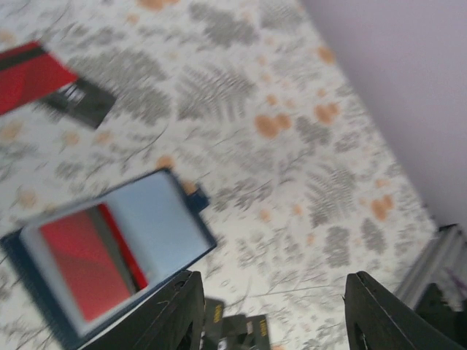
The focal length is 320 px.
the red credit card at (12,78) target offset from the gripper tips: Left: 24.6 cm, up: 2.9 cm and forward: 22.8 cm.
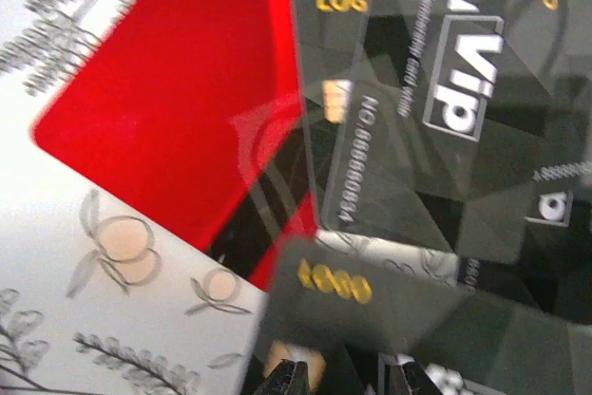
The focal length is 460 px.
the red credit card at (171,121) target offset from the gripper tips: Left: 3.4 cm, up: 5.2 cm and forward: 1.3 cm.
